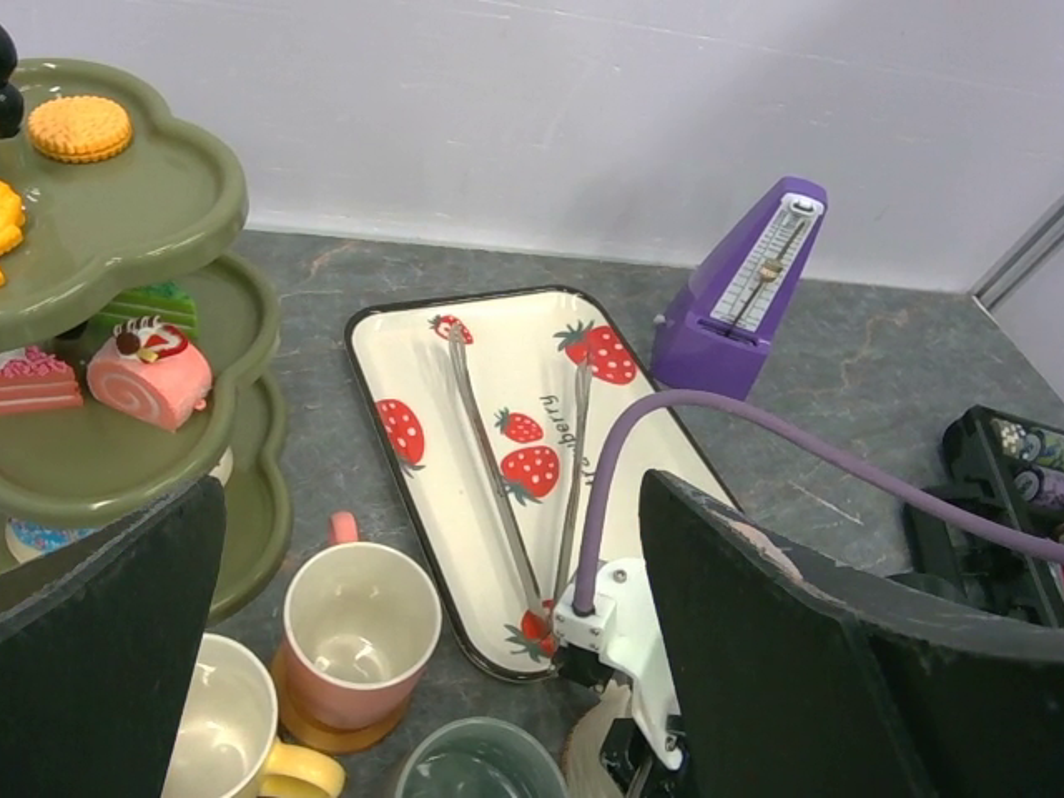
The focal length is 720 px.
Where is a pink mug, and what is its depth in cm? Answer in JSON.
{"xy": [361, 597], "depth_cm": 42.6}
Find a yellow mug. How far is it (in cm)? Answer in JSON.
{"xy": [233, 763], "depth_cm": 36.5}
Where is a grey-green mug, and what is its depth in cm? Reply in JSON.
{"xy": [477, 760], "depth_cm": 40.4}
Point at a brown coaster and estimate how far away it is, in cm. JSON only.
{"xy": [336, 738], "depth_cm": 42.2}
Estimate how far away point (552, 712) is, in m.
0.47
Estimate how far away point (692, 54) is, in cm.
65.8
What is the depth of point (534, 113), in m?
0.69
